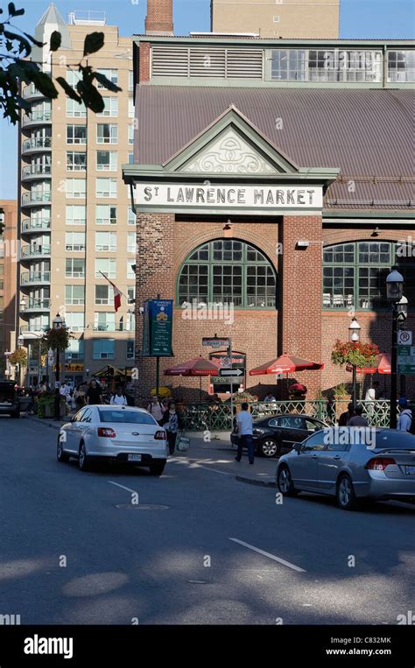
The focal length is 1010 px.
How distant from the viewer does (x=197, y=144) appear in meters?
39.5

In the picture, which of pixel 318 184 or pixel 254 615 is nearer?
pixel 254 615

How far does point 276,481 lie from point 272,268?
68.4 ft

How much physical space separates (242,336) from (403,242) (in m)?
7.65

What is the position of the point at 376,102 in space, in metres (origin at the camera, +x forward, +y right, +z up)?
(47.19, 7.92, 10.80)

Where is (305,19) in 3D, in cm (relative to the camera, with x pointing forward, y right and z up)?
(6625, 640, 2062)

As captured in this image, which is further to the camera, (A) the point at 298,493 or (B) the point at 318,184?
(B) the point at 318,184

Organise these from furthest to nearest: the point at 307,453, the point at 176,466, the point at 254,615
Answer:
the point at 176,466, the point at 307,453, the point at 254,615

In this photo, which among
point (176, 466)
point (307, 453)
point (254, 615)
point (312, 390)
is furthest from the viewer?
point (312, 390)

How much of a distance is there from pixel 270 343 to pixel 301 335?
4.74ft

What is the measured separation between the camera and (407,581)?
33.5 ft

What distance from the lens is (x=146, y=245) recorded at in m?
39.3

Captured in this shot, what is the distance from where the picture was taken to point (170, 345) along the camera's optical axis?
35.2m

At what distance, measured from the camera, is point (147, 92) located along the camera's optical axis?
154ft

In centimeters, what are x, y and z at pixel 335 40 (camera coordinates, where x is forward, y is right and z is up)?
(4881, 620, 1418)

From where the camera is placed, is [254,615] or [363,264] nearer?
[254,615]

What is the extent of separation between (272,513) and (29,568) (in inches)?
253

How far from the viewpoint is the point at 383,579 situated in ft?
34.0

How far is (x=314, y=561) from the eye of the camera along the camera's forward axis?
1134cm

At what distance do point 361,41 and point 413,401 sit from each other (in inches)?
772

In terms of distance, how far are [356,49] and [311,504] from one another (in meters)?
35.4

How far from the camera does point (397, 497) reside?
17.0 metres

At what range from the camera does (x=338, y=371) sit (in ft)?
133
